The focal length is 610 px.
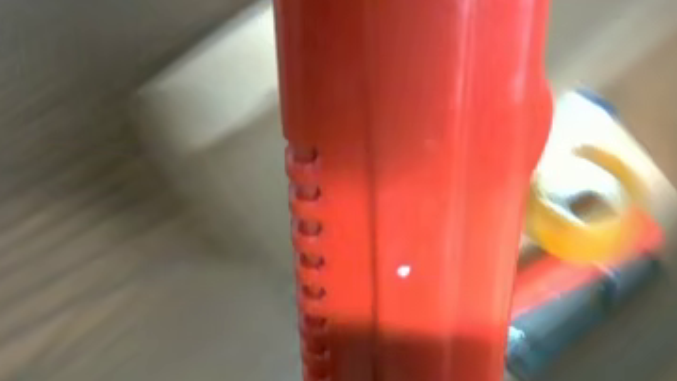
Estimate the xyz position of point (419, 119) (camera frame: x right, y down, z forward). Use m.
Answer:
(0.007, -0.006, 0.055)

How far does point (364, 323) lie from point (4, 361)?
28.8 cm

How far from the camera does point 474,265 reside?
6.1 centimetres

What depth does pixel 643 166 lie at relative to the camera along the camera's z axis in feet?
1.027

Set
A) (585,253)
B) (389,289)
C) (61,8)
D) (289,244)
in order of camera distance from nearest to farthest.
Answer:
(389,289), (585,253), (289,244), (61,8)

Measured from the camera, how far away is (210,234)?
30.8cm

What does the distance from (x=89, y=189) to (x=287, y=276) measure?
0.106 metres

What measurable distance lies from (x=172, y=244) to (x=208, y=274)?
23 mm

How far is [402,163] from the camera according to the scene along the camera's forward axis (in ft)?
0.186

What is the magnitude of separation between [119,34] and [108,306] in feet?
0.452

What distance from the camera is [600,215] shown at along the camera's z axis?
0.938 ft

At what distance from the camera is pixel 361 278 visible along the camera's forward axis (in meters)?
0.061

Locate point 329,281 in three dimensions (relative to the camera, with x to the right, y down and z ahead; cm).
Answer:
(-0.1, 0.9, 6.2)

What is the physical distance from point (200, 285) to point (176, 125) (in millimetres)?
82

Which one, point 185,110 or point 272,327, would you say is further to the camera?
point 185,110

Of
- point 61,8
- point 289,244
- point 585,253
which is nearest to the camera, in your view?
point 585,253

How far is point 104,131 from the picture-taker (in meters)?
0.317

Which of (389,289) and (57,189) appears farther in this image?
(57,189)

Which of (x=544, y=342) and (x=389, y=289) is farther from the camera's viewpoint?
(x=544, y=342)

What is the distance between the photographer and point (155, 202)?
0.311 meters

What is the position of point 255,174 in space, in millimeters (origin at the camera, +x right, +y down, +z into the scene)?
(-41, -8, 315)

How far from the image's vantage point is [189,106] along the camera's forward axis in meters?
0.321
